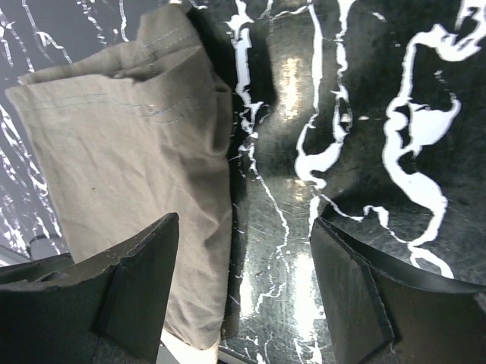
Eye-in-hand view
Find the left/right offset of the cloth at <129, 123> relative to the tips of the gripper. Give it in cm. left 6.9
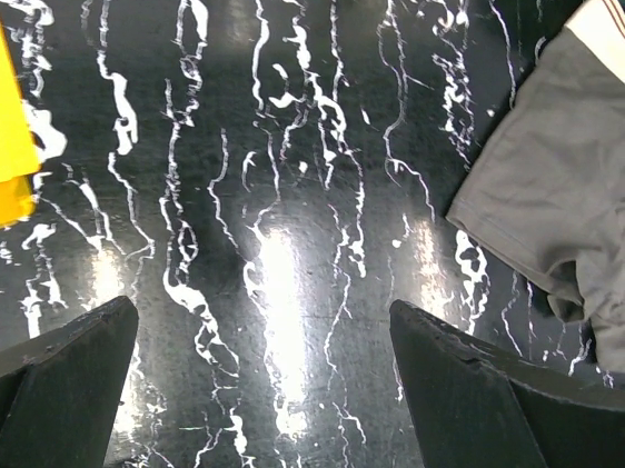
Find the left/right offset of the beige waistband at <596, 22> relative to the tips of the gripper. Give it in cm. right 25.1
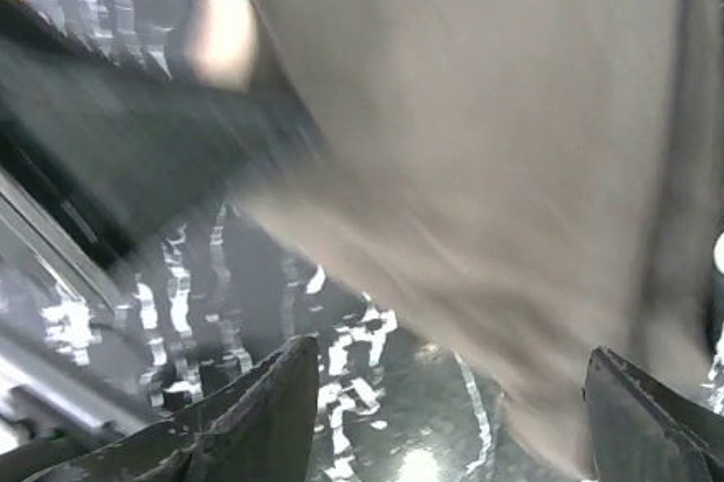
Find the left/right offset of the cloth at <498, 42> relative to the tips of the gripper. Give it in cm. right 1.7
